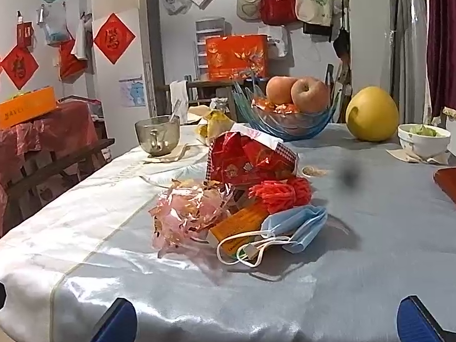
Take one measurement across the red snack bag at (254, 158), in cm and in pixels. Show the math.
True size ≈ 9.7 cm
Opposite edges: (211, 149), (295, 167)
Size in pixels = sqrt((295 - 211)^2 + (167 - 149)^2) = 86 px
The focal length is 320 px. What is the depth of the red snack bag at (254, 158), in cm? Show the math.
Distance from the camera = focal length * true size / size in pixels = 320 * 9.7 / 86 = 36.1 cm
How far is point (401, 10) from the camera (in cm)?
192.2
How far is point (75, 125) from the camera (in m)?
1.71
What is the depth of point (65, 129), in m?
1.63
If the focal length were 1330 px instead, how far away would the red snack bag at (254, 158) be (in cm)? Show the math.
Distance from the camera = focal length * true size / size in pixels = 1330 * 9.7 / 86 = 150.0 cm
